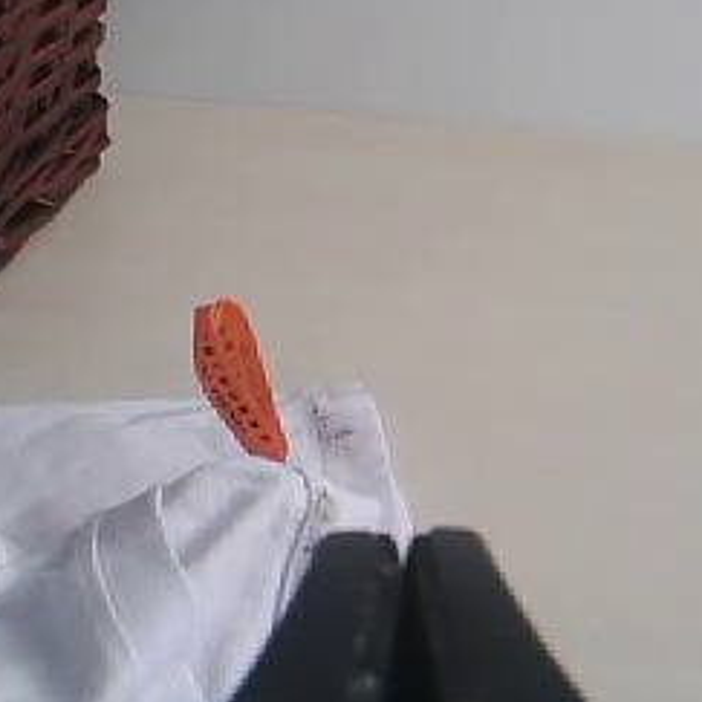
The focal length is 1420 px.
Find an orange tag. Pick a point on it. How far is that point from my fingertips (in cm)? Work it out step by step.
Where the fingertips would meet: pixel (412, 638), depth ~ 12.0 cm
Orange tag: pixel (229, 359), depth ~ 39.0 cm
Ahead = object depth - fingertip depth = 39.0 - 12.0 = 27.0 cm
Right of the fingertips ~ -4.6 cm
Down from the fingertips ~ -0.1 cm
Straight-line distance = sqrt(ahead**2 + right**2 + down**2) = sqrt(27.0**2 + (-4.6)**2 + (-0.1)**2) = 27.4 cm
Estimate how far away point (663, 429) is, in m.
0.48
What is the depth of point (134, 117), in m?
0.67
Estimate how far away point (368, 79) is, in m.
0.69
